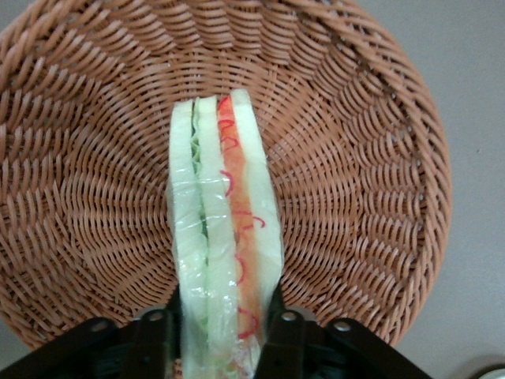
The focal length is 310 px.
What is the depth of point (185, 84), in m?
0.201
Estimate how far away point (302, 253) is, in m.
0.227
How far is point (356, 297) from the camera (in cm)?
21.8
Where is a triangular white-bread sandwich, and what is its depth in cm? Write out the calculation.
Position in the image: (225, 237)
Edges: (173, 240), (280, 230)
Size in pixels = sqrt((280 - 173)^2 + (240 - 230)^2) = 107 px
Actual size: about 4.9 cm
Distance = focal length * actual size / size in pixels = 310 * 4.9 / 107 = 14.2 cm
